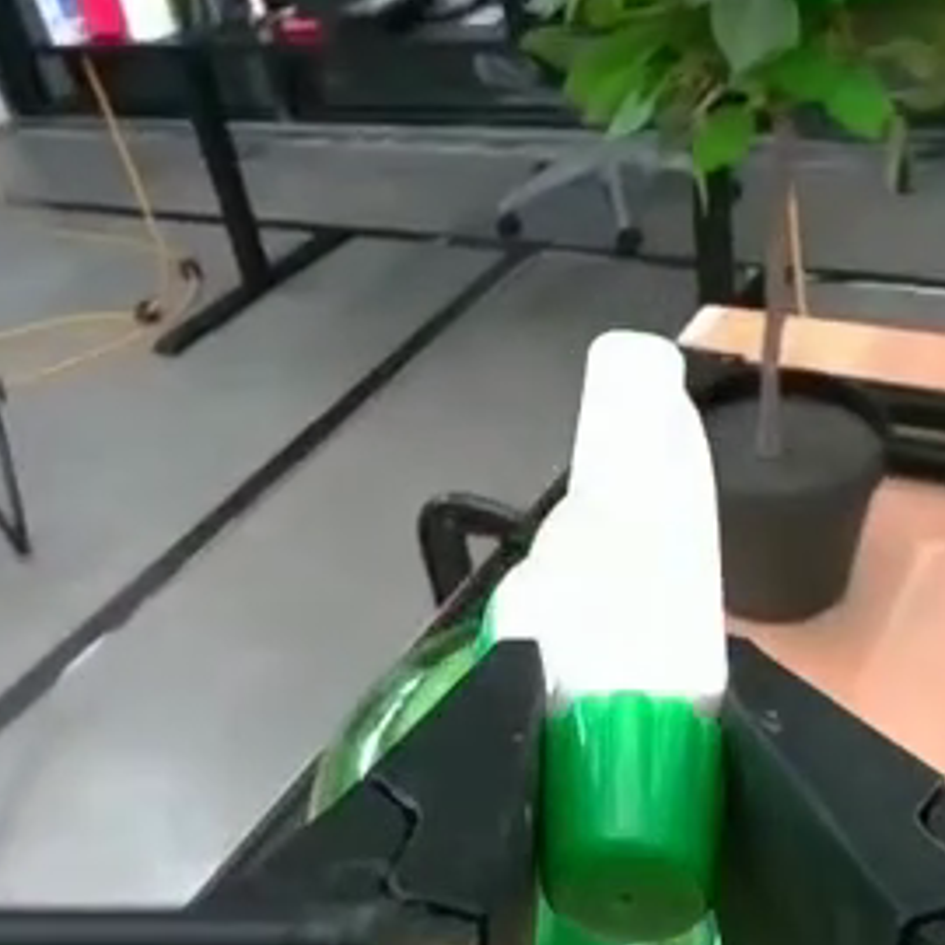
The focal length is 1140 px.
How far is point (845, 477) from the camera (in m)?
0.544
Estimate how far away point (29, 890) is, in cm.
156.3
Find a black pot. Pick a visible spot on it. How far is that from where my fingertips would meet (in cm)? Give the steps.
Where the fingertips would meet: pixel (612, 688), depth ≈ 11.0 cm
Black pot: pixel (796, 495), depth ≈ 53.9 cm
Ahead = object depth - fingertip depth = 53.9 - 11.0 = 42.9 cm
Right of the fingertips ≈ 12.7 cm
Down from the fingertips ≈ -1.7 cm
Distance = sqrt(ahead^2 + right^2 + down^2) = sqrt(42.9^2 + 12.7^2 + (-1.7)^2) = 44.8 cm
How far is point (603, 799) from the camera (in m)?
0.086
